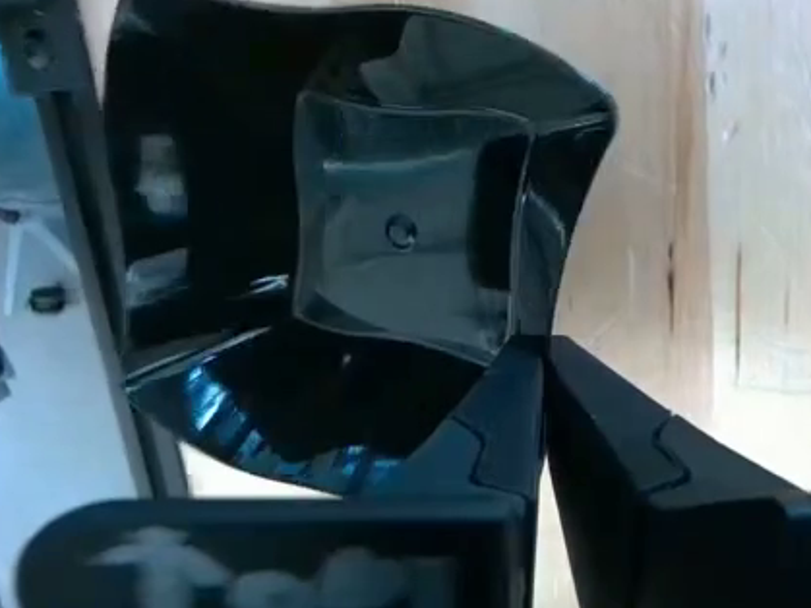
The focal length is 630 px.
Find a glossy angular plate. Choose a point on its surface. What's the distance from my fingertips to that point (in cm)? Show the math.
Where the fingertips would meet: at (555, 367), depth ≈ 10.9 cm
Glossy angular plate: at (357, 148), depth ≈ 12.2 cm
Forward = object depth − fingertip depth = 12.2 − 10.9 = 1.3 cm
Right of the fingertips ≈ -3.7 cm
Down from the fingertips ≈ -4.0 cm
Straight-line distance = √(forward² + right² + down²) = √(1.3² + (-3.7)² + (-4.0)²) = 5.6 cm
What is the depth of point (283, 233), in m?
0.131
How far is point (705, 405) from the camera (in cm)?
12.7
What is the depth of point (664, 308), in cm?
12.4
